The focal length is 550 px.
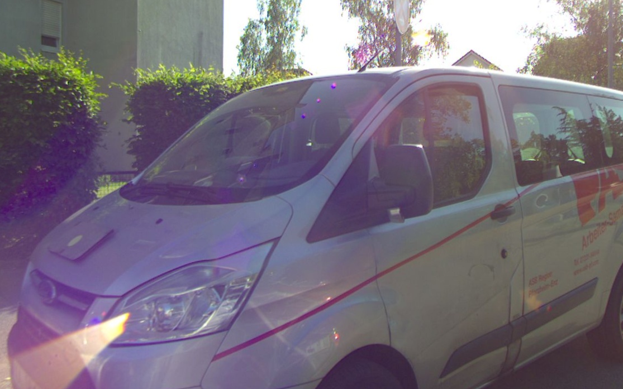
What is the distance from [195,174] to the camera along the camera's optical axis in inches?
112

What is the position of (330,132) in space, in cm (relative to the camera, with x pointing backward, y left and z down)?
(-251, -8, -27)

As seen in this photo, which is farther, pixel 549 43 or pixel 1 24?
pixel 549 43

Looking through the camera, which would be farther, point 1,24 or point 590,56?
point 590,56

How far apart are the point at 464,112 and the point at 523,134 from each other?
326 mm

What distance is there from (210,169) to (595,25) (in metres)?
40.3

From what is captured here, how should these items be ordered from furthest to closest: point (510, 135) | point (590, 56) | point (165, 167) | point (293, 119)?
point (590, 56) > point (293, 119) > point (165, 167) > point (510, 135)

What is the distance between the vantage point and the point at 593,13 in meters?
36.8

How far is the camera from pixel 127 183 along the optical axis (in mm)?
3282

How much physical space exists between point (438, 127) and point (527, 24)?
1732 inches

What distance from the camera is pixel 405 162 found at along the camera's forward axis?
89.9 inches

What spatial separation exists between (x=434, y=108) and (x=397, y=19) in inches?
145

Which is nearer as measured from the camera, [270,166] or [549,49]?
[270,166]

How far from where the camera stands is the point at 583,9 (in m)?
39.8

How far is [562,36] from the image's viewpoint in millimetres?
37725

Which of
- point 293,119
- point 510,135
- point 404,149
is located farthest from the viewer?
point 293,119

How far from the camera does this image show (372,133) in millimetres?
2556

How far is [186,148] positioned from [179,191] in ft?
2.71

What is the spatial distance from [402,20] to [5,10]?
39.1 feet

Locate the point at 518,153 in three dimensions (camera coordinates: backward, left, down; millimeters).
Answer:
(-3151, -1129, -222)

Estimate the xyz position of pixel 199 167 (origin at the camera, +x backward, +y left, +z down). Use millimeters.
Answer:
(-3024, 619, -143)

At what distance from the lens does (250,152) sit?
122 inches

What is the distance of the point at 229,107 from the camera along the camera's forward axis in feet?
11.1
